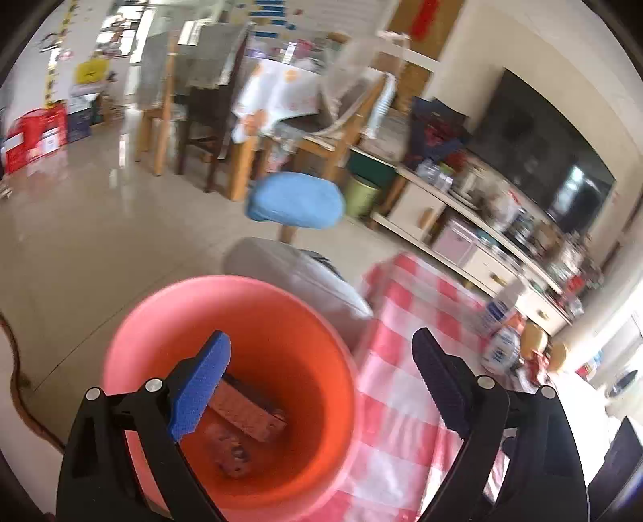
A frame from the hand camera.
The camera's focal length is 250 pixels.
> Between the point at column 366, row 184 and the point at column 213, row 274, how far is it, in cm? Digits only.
103.0
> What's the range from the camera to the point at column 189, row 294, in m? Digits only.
0.206
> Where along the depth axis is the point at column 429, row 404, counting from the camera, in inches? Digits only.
9.9
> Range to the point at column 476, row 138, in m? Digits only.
1.184
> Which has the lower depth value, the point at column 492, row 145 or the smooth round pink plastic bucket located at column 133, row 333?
smooth round pink plastic bucket located at column 133, row 333
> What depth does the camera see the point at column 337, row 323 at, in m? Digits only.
0.327
